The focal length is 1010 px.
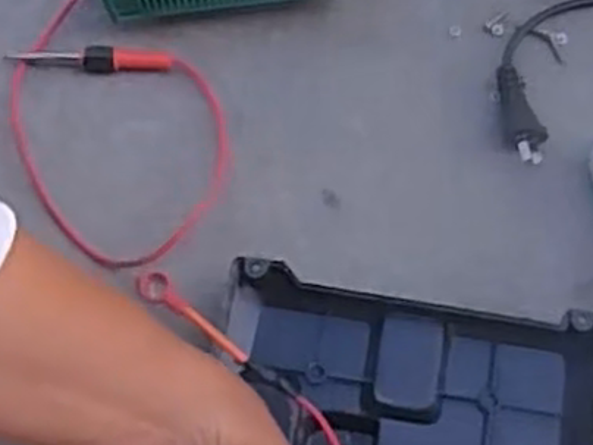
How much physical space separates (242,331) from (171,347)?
17.5cm

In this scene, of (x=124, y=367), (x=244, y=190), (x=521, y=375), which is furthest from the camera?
(x=244, y=190)

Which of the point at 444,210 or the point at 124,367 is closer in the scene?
the point at 124,367

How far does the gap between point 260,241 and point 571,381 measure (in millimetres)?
194

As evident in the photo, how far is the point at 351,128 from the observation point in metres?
0.617

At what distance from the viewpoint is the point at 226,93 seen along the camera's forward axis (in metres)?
0.629

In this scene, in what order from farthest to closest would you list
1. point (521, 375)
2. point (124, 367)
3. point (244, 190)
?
point (244, 190) > point (521, 375) > point (124, 367)

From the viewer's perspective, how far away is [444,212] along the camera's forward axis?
601 millimetres

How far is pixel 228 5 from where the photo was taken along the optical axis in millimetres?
631

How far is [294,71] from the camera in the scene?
0.629 metres

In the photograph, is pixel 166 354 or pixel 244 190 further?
pixel 244 190

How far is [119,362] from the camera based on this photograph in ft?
1.241

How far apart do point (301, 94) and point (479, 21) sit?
0.128 m

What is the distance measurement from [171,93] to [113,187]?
0.069 m

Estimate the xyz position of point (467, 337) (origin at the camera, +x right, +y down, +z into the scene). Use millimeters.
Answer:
(95, 63, 561)

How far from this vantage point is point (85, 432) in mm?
382

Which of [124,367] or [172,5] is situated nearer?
[124,367]

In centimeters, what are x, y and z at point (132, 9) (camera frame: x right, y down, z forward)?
(-9.9, -13.0, 61.9)

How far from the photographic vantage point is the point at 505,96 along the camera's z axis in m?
0.618

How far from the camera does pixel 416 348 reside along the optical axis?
1.842ft

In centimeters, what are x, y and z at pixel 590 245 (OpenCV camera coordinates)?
(17.4, 1.4, 58.9)

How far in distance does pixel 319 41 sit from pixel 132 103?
0.122 meters

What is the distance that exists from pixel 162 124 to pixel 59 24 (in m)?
0.097
